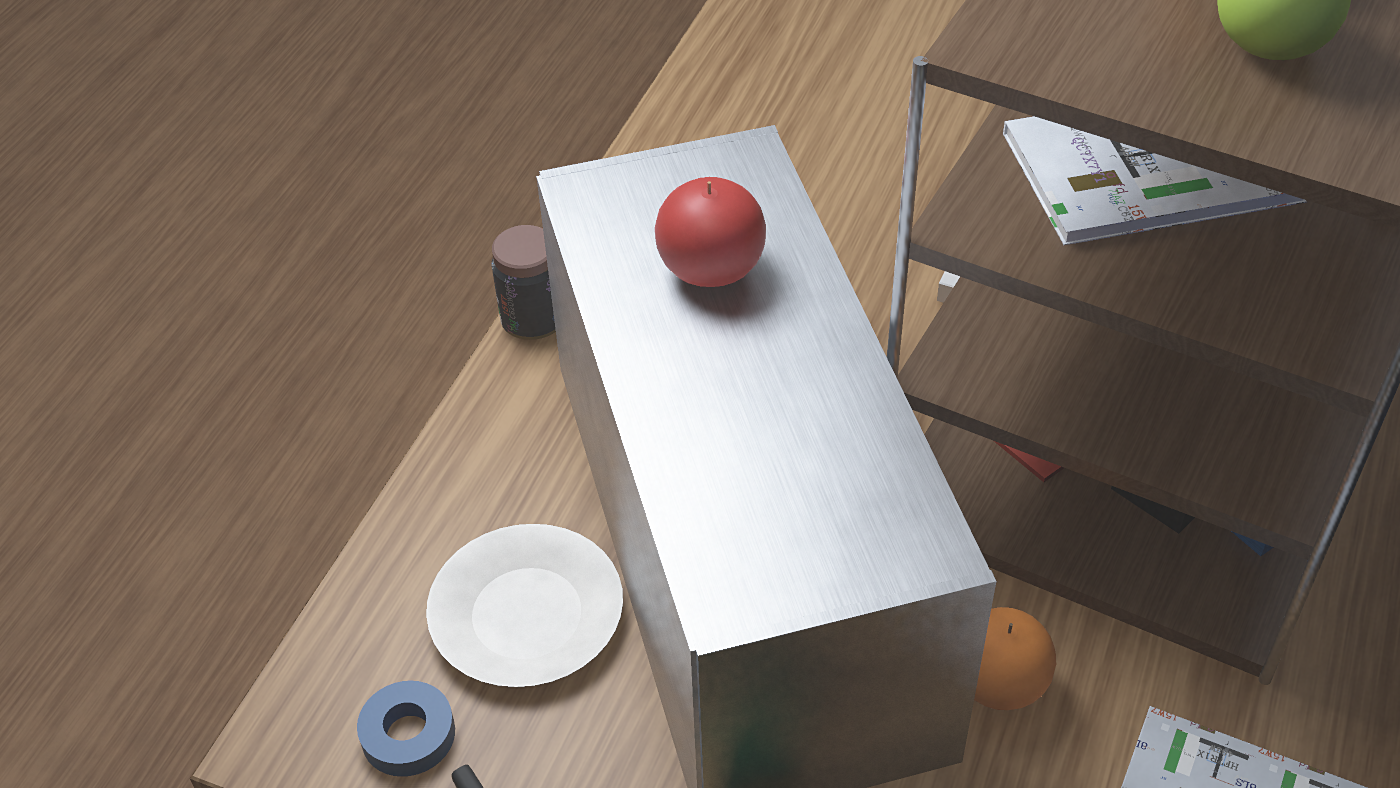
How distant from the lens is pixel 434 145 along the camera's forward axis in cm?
264.7

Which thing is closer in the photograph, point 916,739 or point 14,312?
point 916,739

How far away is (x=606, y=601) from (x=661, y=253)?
0.933 ft

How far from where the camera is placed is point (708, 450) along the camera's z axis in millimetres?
1127

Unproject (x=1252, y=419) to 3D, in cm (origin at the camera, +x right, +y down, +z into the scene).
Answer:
(40.2, 1.9, 121.5)

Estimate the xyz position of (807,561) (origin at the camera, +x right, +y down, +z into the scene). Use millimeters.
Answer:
(68, 107, 1064)

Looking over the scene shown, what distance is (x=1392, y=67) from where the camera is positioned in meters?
1.007

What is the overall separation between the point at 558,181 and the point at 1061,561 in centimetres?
49.6

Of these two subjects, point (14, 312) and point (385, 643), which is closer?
point (385, 643)

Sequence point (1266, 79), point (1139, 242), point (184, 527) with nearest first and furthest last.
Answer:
point (1266, 79), point (1139, 242), point (184, 527)

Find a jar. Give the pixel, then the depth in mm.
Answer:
[523,282], 1454 mm

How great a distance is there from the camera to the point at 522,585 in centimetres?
132.7

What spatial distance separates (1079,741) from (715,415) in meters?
0.369

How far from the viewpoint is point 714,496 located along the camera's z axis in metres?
1.101

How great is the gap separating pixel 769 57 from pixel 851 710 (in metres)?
0.876

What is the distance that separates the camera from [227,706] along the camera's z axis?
1.970 meters

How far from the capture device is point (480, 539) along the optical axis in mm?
1341

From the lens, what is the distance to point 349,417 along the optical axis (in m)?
2.268
